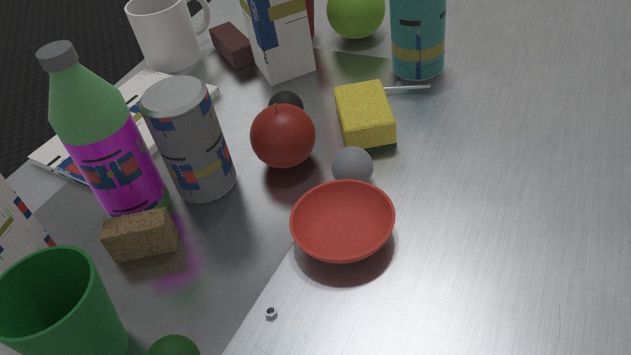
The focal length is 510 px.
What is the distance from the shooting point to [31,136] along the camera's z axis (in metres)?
1.82

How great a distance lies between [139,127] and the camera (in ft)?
2.12

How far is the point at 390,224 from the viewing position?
0.46 meters

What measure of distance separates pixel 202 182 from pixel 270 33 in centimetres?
22.8

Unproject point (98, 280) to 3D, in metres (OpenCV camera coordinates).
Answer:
(-0.161, 0.077, 0.381)

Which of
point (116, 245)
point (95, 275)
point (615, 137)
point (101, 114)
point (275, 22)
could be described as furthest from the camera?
point (275, 22)

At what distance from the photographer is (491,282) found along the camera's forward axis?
0.43 m

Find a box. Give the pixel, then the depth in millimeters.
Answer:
(139, 234), 481 millimeters

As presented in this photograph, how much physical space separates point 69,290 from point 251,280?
0.495ft

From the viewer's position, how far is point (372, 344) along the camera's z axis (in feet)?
1.33

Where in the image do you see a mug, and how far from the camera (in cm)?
[167, 32], 71.5 cm

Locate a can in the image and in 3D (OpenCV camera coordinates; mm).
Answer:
[189,137], at (-119, -37, 483)

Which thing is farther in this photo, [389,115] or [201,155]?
[389,115]

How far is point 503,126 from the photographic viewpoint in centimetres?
56.9

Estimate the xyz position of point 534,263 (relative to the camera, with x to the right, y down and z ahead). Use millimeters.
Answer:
(187, 74, 438)

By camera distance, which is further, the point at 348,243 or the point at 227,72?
the point at 227,72

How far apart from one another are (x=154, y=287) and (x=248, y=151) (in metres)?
0.19

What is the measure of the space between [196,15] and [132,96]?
24.9cm

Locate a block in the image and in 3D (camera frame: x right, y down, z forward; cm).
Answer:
(232, 45), at (-11.7, -18.7, 72.5)

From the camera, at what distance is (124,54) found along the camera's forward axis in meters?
2.16

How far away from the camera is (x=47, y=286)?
41.4cm
